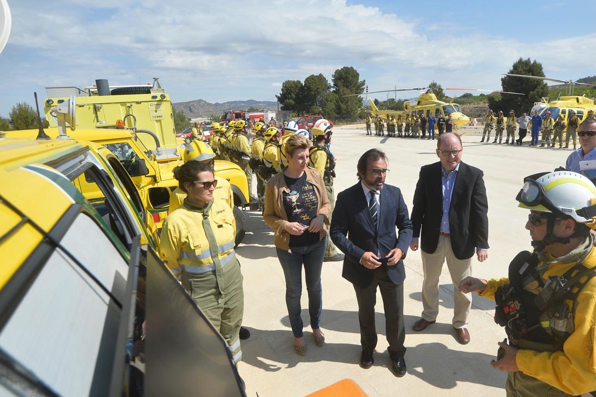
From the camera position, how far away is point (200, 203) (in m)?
2.65

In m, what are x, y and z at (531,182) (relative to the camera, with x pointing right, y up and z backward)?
(1.16, 0.08, -1.83)

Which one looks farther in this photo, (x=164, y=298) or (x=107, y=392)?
(x=164, y=298)

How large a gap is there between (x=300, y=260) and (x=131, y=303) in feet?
7.41

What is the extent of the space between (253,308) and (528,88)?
46.2 metres

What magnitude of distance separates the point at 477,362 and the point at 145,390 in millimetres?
3257

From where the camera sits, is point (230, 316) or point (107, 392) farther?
point (230, 316)

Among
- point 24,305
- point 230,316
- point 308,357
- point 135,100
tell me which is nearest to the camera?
point 24,305

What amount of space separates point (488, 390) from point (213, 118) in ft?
202

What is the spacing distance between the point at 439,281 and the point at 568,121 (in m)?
16.0

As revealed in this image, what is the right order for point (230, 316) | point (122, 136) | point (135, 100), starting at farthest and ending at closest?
1. point (135, 100)
2. point (122, 136)
3. point (230, 316)

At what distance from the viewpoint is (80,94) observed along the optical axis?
9.81 meters

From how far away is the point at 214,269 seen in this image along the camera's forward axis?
8.85 ft

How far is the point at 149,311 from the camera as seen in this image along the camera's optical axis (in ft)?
3.54

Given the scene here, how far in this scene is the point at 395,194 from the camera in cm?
301

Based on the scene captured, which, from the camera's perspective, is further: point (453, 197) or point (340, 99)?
point (340, 99)

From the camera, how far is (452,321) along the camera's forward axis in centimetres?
379

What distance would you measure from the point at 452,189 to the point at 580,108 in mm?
23011

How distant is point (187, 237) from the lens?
256cm

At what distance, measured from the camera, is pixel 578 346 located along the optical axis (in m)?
1.50

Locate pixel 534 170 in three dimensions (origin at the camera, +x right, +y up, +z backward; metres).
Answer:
(7.31, 0.87, -11.36)

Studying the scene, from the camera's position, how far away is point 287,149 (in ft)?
10.4

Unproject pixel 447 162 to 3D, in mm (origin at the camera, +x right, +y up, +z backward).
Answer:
(1342, 321, -3308)
